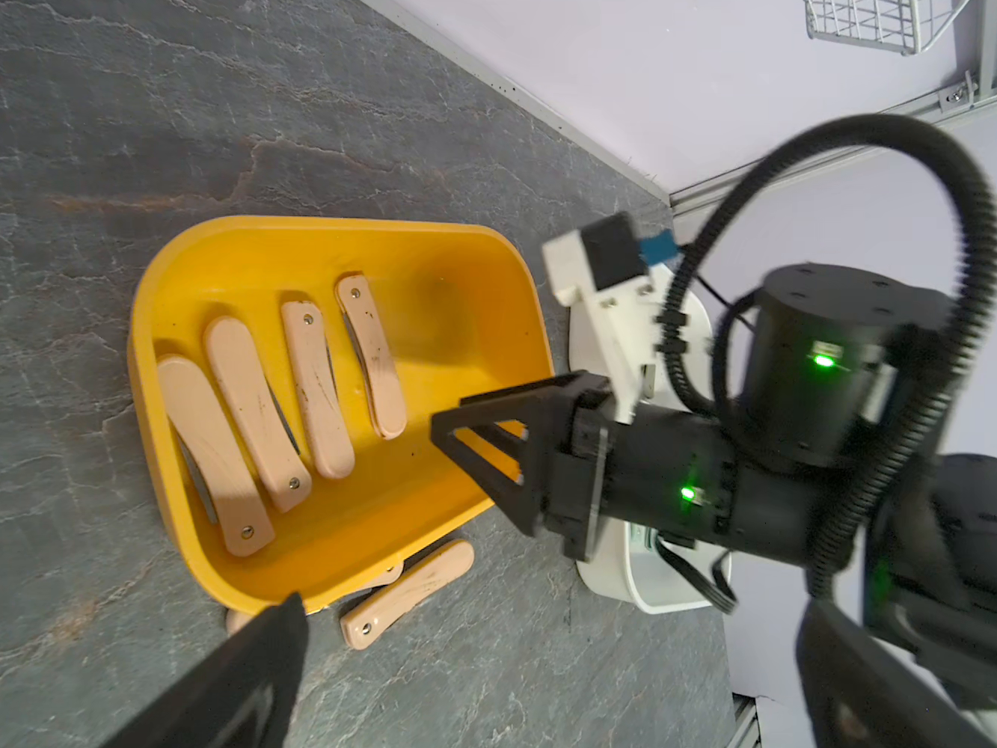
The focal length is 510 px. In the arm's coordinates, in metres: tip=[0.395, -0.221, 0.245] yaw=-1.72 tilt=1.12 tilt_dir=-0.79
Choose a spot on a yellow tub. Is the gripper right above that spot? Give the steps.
Yellow tub: pixel (452, 284)
Going straight down, the gripper lands at: (205, 585)
Gap right in the image: about 0.155 m
Gap up in the image: about 0.191 m
Image right, in the arm's axes = (cos(yaw), sin(yaw)) = (cos(-1.72), sin(-1.72)) = (-0.149, -0.989)
Image up, in the arm's axes = (-sin(yaw), cos(yaw)) = (0.989, -0.149)
Move = gap right * image right + gap up * image up = 0.155 * (-0.149, -0.989) + 0.191 * (0.989, -0.149) = (0.166, -0.182) m
New position = tip + move = (0.395, -0.221) + (0.166, -0.182) = (0.561, -0.403) m
Length of the move = sqrt(0.166^2 + (-0.182)^2) = 0.246 m
Lined up (within 0.02 m)? 0.246 >= 0.02, so no
